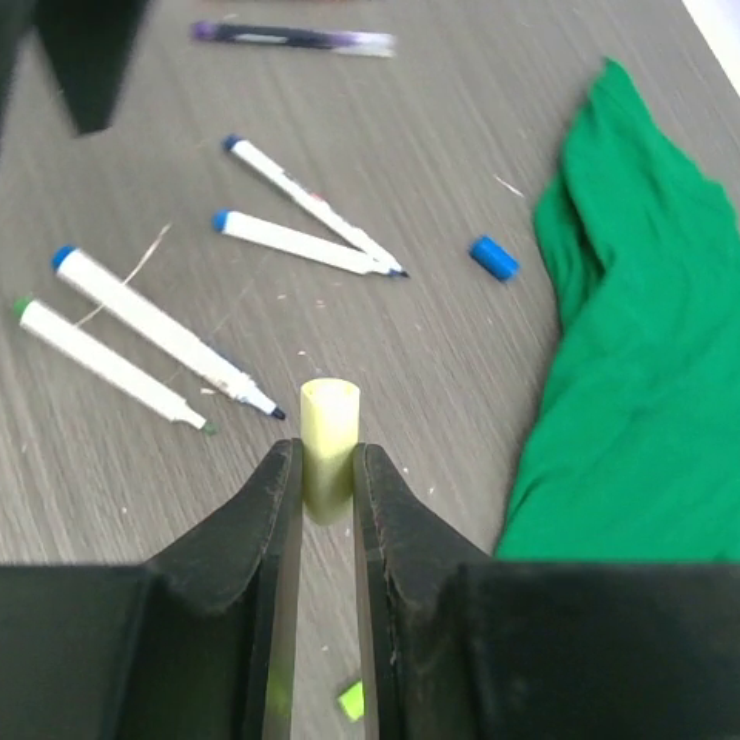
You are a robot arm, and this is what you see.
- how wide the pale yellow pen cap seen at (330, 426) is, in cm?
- approx. 1.1 cm
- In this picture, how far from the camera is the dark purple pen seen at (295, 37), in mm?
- approx. 442 mm
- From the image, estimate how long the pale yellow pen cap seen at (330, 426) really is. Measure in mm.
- approx. 33 mm
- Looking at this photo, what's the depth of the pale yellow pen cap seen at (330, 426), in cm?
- approx. 13.6 cm
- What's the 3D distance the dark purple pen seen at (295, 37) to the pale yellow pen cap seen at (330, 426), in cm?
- approx. 38.8 cm
